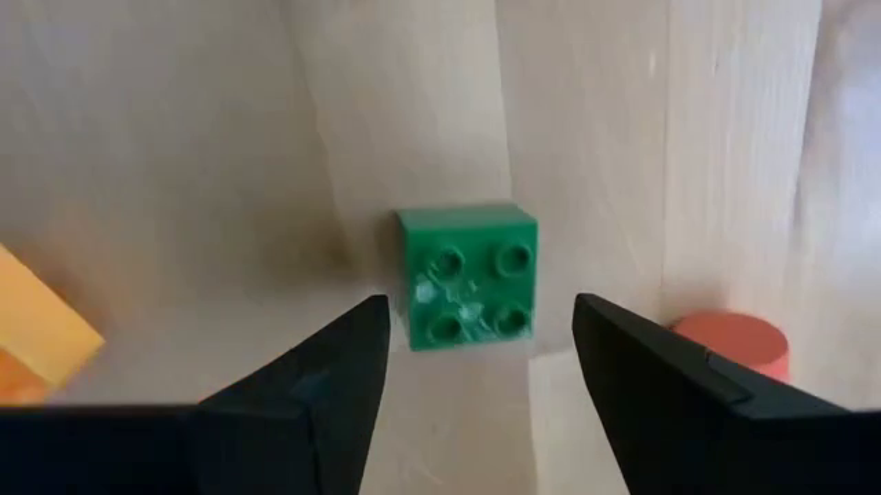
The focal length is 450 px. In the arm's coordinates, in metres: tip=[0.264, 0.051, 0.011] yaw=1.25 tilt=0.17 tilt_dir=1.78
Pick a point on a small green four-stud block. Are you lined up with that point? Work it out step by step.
Small green four-stud block: at (467, 279)
Spot straight below the gripper: (482, 321)
Offset right in the picture ≈ -0.004 m
Offset up in the picture ≈ 0.011 m
Picture right, in the arm's axes = (cos(yaw), sin(yaw)) = (cos(1.25), sin(1.25)) = (0.315, 0.949)
Picture up, in the arm's axes = (-sin(yaw), cos(yaw)) = (-0.949, 0.315)
Move = offset right × picture right + offset up × picture up = -0.004 × (0.315, 0.949) + 0.011 × (-0.949, 0.315) = (-0.012, 0.000) m
Target = tip + move = (0.264, 0.051) + (-0.012, 0.000) = (0.252, 0.051) m
Length of the move = √((-0.012)² + 0.000²) = 0.012 m
Lined up (within 0.02 m)? 0.012 < 0.02, so yes
